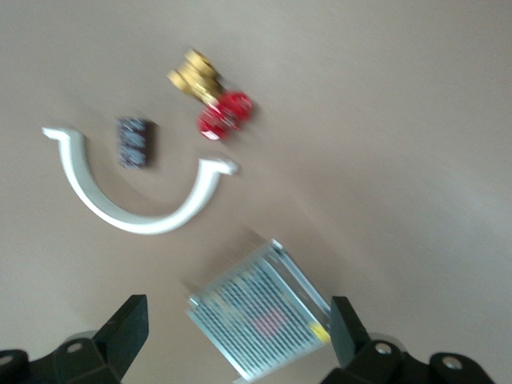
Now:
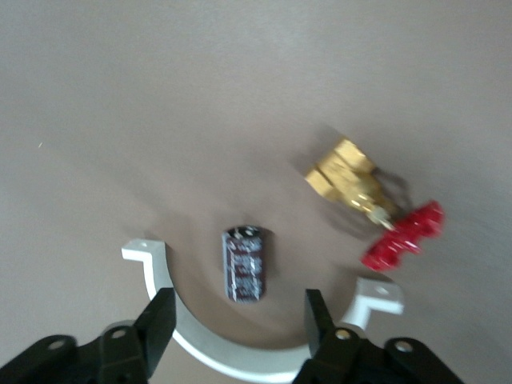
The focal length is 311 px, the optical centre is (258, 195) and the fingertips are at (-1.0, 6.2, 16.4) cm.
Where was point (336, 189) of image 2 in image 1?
[188, 84]
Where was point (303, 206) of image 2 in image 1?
[175, 105]
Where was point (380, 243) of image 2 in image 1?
[205, 115]
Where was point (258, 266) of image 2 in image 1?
[142, 143]
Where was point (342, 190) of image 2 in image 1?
[191, 84]
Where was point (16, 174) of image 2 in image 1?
out of view
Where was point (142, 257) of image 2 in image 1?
[59, 136]
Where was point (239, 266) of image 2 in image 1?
[128, 140]
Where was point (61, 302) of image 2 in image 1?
out of view
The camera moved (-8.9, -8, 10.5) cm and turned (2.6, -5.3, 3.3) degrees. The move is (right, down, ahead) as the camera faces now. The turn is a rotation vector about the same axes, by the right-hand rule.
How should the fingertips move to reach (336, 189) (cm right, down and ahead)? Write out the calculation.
Same point in image 1: (188, 84)
Lens distortion: small
Corrected for the turn = (188, 84) rotated by (-2.6, 5.3, -3.3) degrees = (213, 105)
Disparity in x = 213 − 336 = -123 px
Pixels from centre = 213 − 258 = -45 px
Depth = (focal length × move right − pixels from centre × move ahead) ÷ disparity = (311 × (-8.9) − (-45) × 10.5) ÷ (-123) = (-2767.9 − (-472.5)) ÷ (-123) = -2295.4 ÷ (-123) = 18.7 cm
Right of the camera = (x − centre x) × depth ÷ focal length = (336 − 258) × 18.7 ÷ 311 = 4.7 cm
Down from the camera = (y − centre y) × depth ÷ focal length = (189 − 195) × 18.7 ÷ 311 = -0.4 cm
From the fingertips = (right, down, depth) − fingertips = (4.7, -0.4, 18.7) − (-1.0, 6.2, 16.4) = (5.7, -6.6, 2.3) cm
Between the fingers? no
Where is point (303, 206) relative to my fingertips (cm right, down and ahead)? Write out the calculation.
Same point in image 1: (175, 105)
Lens distortion: small
Corrected for the turn = (175, 105) rotated by (-2.6, 5.3, -3.3) degrees = (201, 126)
Disparity in x = 201 − 303 = -102 px
Pixels from centre = 201 − 258 = -57 px
Depth = (focal length × move right − pixels from centre × move ahead) ÷ disparity = (311 × (-8.9) − (-57) × 10.5) ÷ (-102) = (-2767.9 − (-598.5)) ÷ (-102) = -2169.4 ÷ (-102) = 21.3 cm
Right of the camera = (x − centre x) × depth ÷ focal length = (303 − 258) × 21.3 ÷ 311 = 3.1 cm
Down from the camera = (y − centre y) × depth ÷ focal length = (206 − 195) × 21.3 ÷ 311 = 0.8 cm
From the fingertips = (right, down, depth) − fingertips = (3.1, 0.8, 21.3) − (-1.0, 6.2, 16.4) = (4.1, -5.4, 4.9) cm
Between the fingers? no
